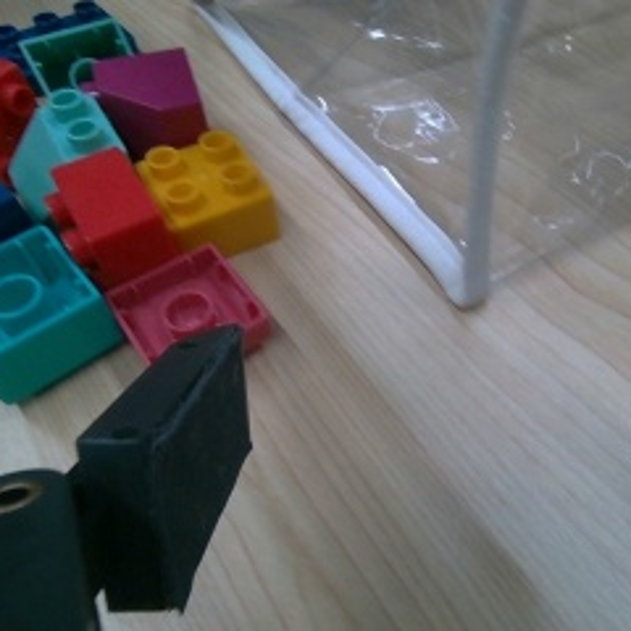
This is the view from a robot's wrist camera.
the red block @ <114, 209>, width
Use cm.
2.4 centimeters
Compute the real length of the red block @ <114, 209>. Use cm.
3.5 centimeters
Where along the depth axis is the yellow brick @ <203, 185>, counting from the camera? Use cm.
16.5 centimeters
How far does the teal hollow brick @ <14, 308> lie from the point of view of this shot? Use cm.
14.0 centimeters
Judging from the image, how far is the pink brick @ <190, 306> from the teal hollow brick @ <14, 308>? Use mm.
41 millimeters
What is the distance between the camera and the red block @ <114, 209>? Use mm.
144 millimeters
